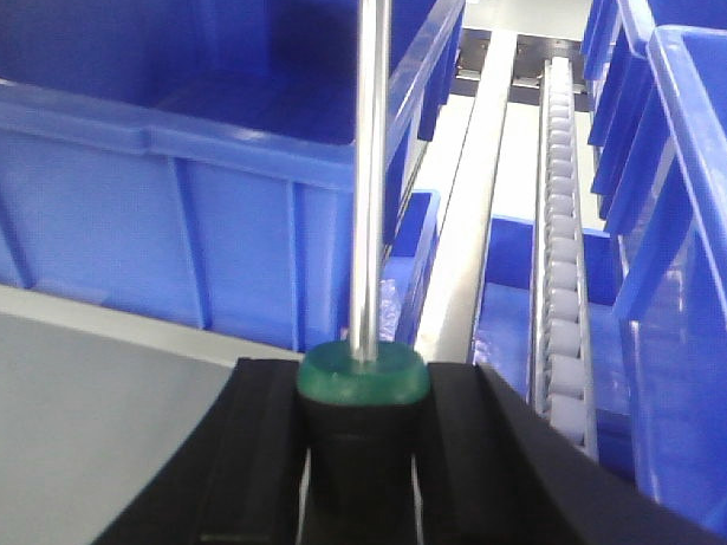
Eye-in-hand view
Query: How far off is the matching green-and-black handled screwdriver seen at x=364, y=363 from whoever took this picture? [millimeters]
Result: 111mm
